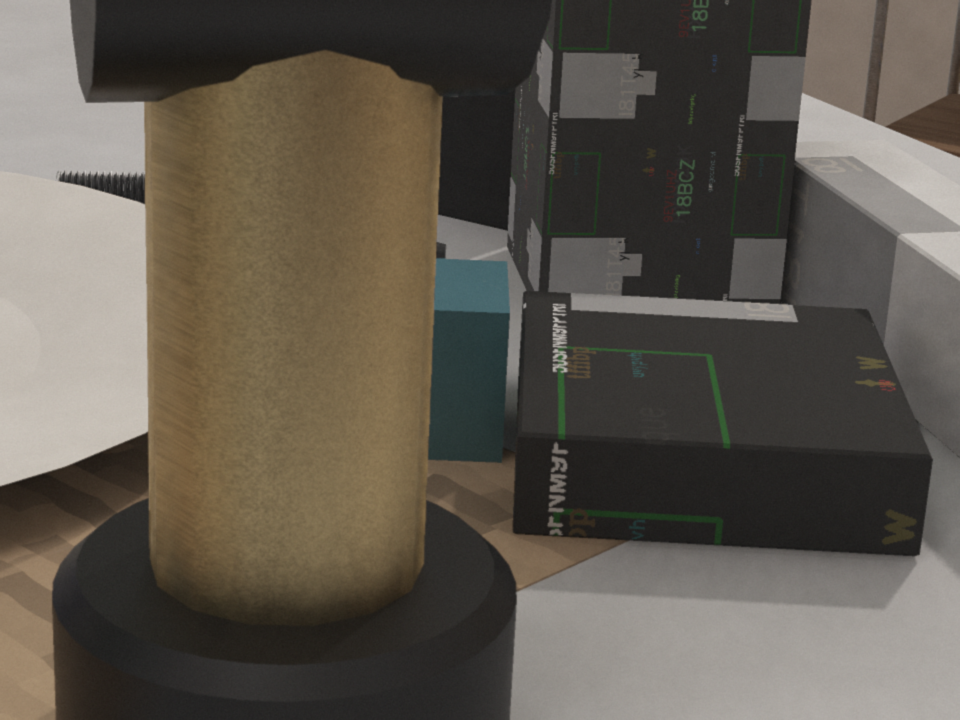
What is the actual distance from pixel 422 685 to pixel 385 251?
0.068 metres

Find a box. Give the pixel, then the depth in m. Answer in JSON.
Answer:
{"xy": [714, 426], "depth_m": 0.435}

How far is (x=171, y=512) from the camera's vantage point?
1.064ft

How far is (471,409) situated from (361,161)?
0.566 feet

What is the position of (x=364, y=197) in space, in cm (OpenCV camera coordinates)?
(-1.7, -2.4, 30.1)

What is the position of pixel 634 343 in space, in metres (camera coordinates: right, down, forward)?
(0.036, -0.004, 0.480)

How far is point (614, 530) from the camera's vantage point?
17.10 inches

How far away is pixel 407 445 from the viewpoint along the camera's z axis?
324 millimetres

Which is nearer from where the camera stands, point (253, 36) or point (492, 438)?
point (253, 36)

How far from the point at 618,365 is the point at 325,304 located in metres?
0.171

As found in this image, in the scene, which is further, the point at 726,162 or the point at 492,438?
the point at 726,162

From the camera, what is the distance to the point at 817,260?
558 mm

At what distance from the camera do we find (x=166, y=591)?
331mm

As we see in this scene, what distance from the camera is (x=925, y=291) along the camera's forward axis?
0.498 m

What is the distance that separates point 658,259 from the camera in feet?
1.848

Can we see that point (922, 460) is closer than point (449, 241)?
Yes

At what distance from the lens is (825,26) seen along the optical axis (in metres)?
2.960

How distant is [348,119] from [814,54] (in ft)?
9.038
